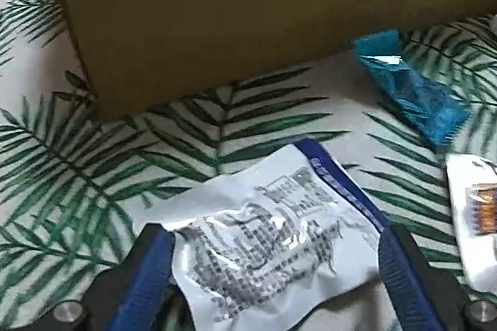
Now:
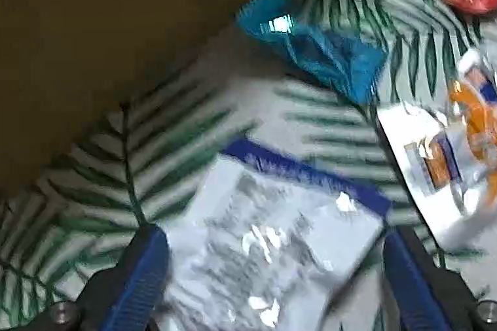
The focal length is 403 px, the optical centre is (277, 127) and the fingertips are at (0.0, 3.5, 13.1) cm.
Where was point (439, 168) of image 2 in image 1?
[487, 216]
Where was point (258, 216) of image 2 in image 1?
[304, 204]
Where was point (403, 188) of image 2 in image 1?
[450, 224]
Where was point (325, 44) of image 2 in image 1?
[420, 87]
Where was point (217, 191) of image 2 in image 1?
[277, 170]
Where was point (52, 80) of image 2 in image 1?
[189, 35]
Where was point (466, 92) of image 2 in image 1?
out of view
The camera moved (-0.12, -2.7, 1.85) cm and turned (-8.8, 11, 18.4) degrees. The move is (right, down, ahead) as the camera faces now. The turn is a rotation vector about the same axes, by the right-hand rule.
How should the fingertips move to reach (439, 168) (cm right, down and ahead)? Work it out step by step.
Same point in image 1: (487, 216)
Lens distortion: significant, but it mostly cancels in the depth
With the camera's turn undone = (487, 216) rotated by (8.8, -11, -18.4) degrees = (402, 97)
Disparity in y = 97 - 168 = -71 px
Pixels from centre = 97 - 127 = -30 px
Depth = (focal length * move down - pixels from centre * move ahead) / disparity = (403 * (-2.7) - (-30) * 1.85) / (-71) = (-1088.1 - (-55.5)) / (-71) = -1032.6 / (-71) = 14.5 cm
Right of the camera ~ 6.2 cm
Down from the camera ~ 1.6 cm
Offset = (right, down, depth) - fingertips = (6.2, 1.6, 14.5) - (0.0, 3.5, 13.1) = (6.2, -1.9, 1.4) cm
Between the fingers? no
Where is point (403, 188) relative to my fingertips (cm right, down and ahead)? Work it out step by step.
Same point in image 1: (450, 224)
Lens distortion: significant, but it mostly cancels in the depth
With the camera's turn undone = (450, 224) rotated by (8.8, -11, -18.4) degrees = (374, 114)
Disparity in y = 114 - 188 = -74 px
Pixels from centre = 114 - 127 = -13 px
Depth = (focal length * move down - pixels from centre * move ahead) / disparity = (403 * (-2.7) - (-13) * 1.85) / (-74) = (-1088.1 - (-24.05)) / (-74) = -1064.05 / (-74) = 14.4 cm
Right of the camera ~ 4.7 cm
Down from the camera ~ 2.3 cm
Offset = (right, down, depth) - fingertips = (4.7, 2.3, 14.4) - (0.0, 3.5, 13.1) = (4.7, -1.2, 1.3) cm
Between the fingers? no
